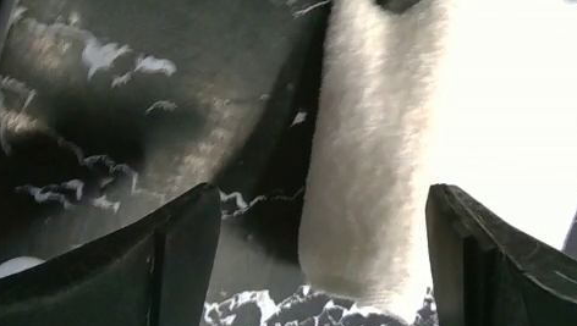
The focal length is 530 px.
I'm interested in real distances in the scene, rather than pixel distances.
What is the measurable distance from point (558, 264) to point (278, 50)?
128 millimetres

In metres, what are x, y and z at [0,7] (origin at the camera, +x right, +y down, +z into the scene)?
(-0.071, -0.039, 0.138)

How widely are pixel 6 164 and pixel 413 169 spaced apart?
4.65 inches

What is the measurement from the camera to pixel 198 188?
0.139 meters

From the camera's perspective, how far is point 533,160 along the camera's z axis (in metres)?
0.272

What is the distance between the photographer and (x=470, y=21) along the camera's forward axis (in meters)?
0.205

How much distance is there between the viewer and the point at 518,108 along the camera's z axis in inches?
9.93

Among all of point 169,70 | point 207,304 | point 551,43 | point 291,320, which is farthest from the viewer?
point 551,43

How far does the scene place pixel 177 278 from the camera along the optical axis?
11.0cm

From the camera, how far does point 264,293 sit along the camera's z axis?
209 mm

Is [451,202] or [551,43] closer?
[451,202]

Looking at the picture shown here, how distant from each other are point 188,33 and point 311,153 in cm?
6.7

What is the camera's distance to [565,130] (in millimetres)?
280

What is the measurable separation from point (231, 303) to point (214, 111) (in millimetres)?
72

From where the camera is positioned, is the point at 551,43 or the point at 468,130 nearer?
the point at 468,130

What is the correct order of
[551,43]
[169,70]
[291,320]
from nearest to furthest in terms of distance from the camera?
1. [169,70]
2. [291,320]
3. [551,43]

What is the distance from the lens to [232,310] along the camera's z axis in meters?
0.202

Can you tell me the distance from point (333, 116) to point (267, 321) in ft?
0.282

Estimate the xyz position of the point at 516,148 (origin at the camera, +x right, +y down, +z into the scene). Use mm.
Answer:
(117, -7, 259)

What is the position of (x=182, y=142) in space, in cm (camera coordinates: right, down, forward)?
(-3.3, -0.7, 17.5)

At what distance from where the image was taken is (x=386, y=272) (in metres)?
0.168

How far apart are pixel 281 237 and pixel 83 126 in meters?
0.085
